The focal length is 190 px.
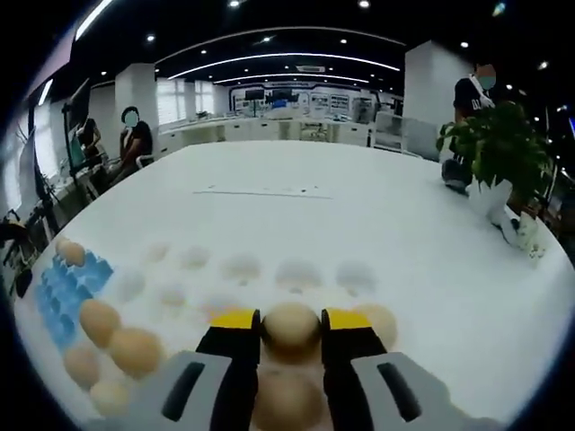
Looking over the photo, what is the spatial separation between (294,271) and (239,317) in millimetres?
114

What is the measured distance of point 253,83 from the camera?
524.8cm

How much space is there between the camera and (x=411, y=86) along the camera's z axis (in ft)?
7.35

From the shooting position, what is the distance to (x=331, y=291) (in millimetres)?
175

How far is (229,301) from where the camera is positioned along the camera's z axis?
0.454 ft

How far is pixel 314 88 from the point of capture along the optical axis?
511.1 centimetres

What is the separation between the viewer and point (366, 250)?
0.748 feet

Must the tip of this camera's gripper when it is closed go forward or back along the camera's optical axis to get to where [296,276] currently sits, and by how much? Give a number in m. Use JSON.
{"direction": "forward", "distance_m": 0.065}

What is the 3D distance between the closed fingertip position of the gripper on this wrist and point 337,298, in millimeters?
55

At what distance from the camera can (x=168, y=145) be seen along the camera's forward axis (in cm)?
247.5

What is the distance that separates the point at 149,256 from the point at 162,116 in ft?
19.64

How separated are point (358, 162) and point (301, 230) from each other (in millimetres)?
428

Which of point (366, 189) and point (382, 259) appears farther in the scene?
point (366, 189)

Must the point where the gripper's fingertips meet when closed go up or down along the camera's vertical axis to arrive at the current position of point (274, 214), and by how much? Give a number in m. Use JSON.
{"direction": "up", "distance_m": 0.068}

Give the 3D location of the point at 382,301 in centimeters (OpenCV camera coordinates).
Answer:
(9.1, 7.9, 16.2)

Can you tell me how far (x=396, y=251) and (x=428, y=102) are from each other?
3279 mm

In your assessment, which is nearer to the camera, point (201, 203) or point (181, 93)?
point (201, 203)

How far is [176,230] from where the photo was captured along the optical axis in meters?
0.26

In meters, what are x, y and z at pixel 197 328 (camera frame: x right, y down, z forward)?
(-0.069, 0.078, 0.112)

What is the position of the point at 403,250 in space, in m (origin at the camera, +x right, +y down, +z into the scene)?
(0.155, 0.038, 0.225)

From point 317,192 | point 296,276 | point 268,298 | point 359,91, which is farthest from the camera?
point 359,91

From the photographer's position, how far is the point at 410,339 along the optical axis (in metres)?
0.12

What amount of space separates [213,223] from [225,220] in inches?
0.75

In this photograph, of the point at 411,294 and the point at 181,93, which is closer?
the point at 411,294

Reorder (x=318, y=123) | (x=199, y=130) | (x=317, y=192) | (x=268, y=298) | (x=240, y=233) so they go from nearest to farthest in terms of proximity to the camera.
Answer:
(x=268, y=298)
(x=240, y=233)
(x=317, y=192)
(x=318, y=123)
(x=199, y=130)

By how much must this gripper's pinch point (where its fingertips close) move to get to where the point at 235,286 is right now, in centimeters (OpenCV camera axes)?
(-6.0, 0.1, 2.8)

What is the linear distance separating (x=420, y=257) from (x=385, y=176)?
0.32 meters
